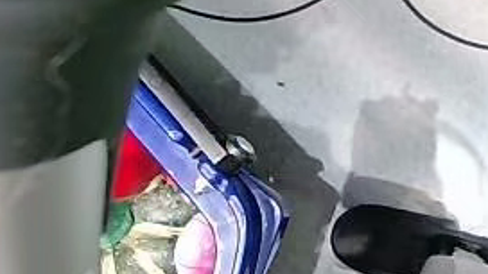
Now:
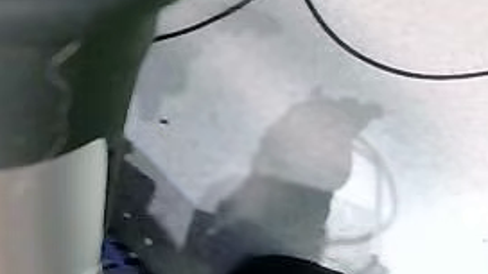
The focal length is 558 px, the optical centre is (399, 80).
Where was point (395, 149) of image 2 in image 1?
[472, 112]
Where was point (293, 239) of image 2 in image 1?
[385, 186]
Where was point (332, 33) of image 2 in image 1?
[416, 10]
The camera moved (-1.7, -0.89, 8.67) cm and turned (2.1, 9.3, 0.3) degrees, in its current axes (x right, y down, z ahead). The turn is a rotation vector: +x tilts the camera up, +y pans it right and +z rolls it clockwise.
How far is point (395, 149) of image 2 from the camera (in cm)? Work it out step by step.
In image 1: (472, 112)
Lens distortion: small
Without the rotation = (472, 112) rotated by (-2.1, -9.3, -0.3) degrees = (381, 132)
Shift in y = 132 − 149 = -17 px
Pixels from centre = 132 − 80 = 52 px
Depth = (focal length × move down − pixels from centre × move ahead) ÷ shift = (558 × (-0.89) − 52 × 8.67) ÷ (-17) = (-496.62 − 450.84) ÷ (-17) = -947.46 ÷ (-17) = 55.7 cm
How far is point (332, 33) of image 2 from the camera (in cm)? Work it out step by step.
In image 1: (416, 10)
Lens distortion: small
Without the rotation = (416, 10) rotated by (-2.1, -9.3, -0.3) degrees = (325, 30)
Shift in x = 325 − 332 = -7 px, too small to triangulate
Estimated depth ≈ 57.9 cm
